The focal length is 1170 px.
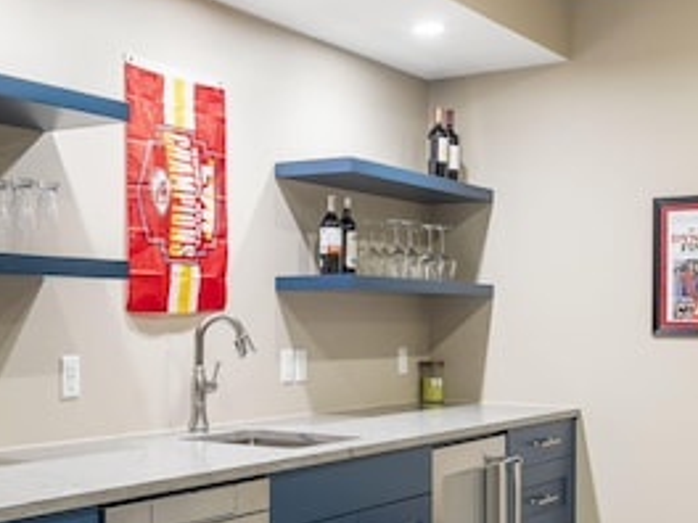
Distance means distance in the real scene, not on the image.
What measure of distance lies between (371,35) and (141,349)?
159cm

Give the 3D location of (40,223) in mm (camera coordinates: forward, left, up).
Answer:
(3027, 809, 103)

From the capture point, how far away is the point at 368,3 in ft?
13.1

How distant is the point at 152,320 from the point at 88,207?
17.1 inches

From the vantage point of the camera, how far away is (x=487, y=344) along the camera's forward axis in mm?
5017

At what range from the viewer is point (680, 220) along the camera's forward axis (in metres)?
4.65

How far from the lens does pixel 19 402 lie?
9.90ft

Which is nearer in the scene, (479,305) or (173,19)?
(173,19)

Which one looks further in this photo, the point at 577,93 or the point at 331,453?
the point at 577,93

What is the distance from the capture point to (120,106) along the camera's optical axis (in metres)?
2.94

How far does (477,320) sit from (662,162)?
0.96 metres

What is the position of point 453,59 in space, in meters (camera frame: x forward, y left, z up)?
(4.84, -0.40, 0.80)

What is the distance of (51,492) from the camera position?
2.28 m

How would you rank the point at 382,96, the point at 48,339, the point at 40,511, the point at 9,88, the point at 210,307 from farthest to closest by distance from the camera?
the point at 382,96
the point at 210,307
the point at 48,339
the point at 9,88
the point at 40,511

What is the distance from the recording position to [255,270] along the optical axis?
4037mm

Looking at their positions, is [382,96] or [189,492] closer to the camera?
[189,492]

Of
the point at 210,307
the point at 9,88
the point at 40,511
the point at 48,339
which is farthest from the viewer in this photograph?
the point at 210,307

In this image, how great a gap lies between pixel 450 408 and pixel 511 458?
0.60m

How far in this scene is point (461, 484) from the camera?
12.8 feet

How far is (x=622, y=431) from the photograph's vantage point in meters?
4.73

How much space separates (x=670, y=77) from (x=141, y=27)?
219cm

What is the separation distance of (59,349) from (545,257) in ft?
7.78

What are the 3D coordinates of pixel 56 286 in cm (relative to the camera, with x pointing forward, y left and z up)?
(317, 80, -7)
